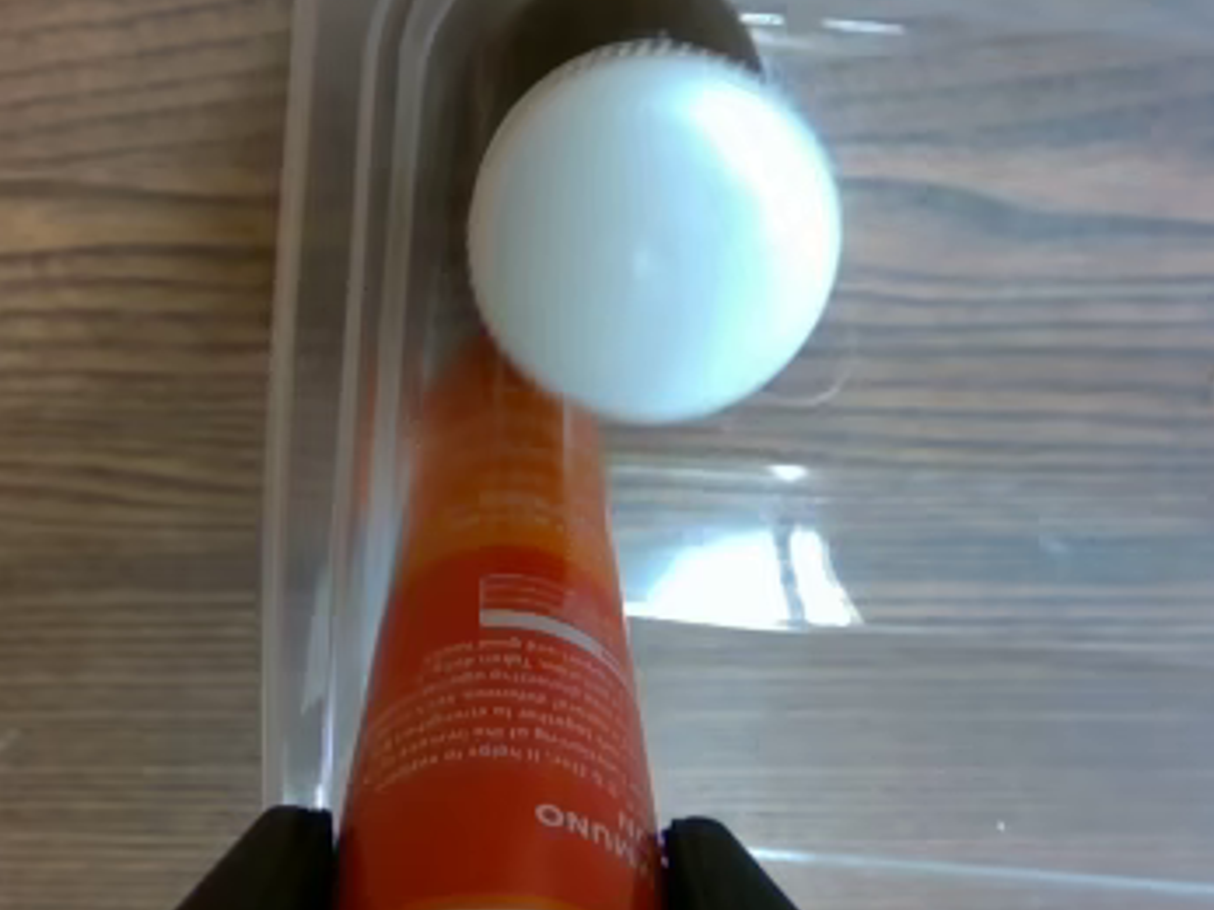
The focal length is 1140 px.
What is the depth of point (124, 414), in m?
0.21
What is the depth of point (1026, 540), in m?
0.22
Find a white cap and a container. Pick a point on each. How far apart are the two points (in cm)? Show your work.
White cap: at (655, 197), depth ≈ 8.5 cm
Container: at (1114, 579), depth ≈ 22.0 cm
Offset in the image plane ≈ 11.7 cm
Depth offset = 22.0 − 8.5 = 13.5 cm
Distance = √(offset in the image plane² + depth offset²) = √(11.7² + 13.5²) = 17.9 cm
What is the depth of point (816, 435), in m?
0.21
